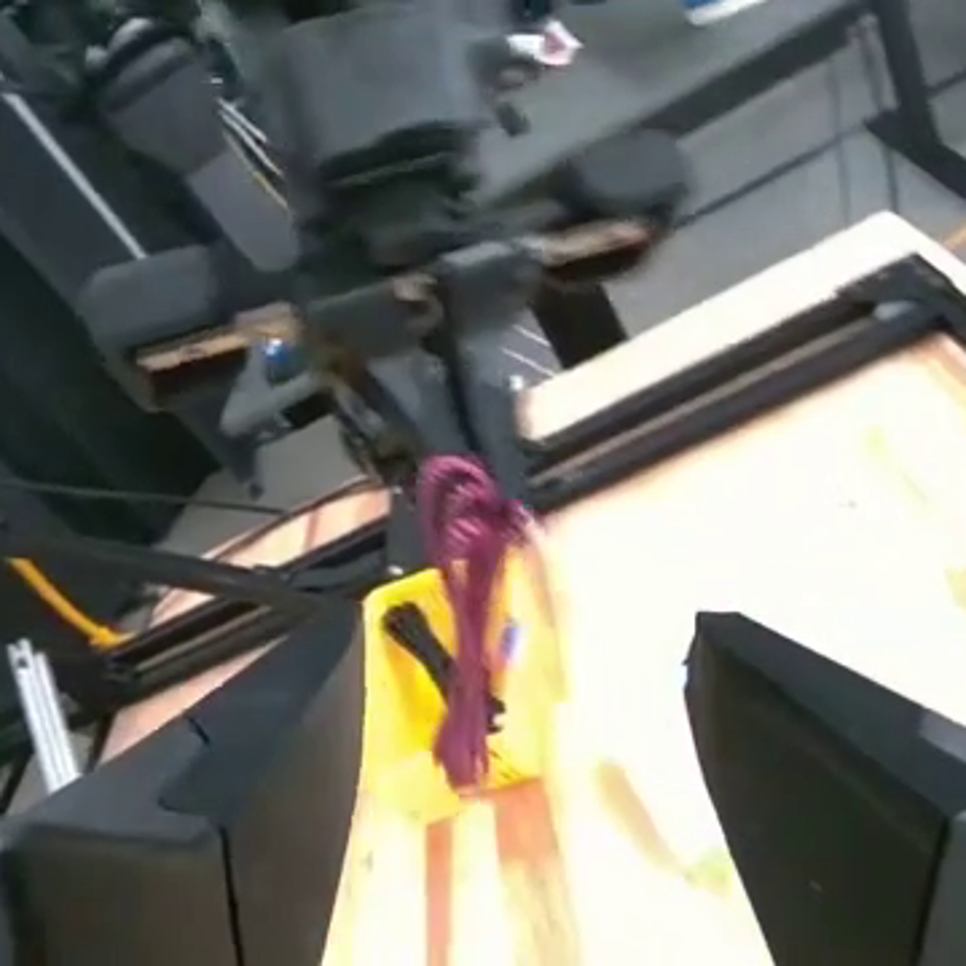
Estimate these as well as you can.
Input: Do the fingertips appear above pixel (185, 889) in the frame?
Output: Yes.
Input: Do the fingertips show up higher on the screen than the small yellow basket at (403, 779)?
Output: Yes.
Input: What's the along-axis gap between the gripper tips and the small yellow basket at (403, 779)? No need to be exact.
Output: 30cm.
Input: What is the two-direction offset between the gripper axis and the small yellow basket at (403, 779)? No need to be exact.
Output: 4cm left, then 27cm down.
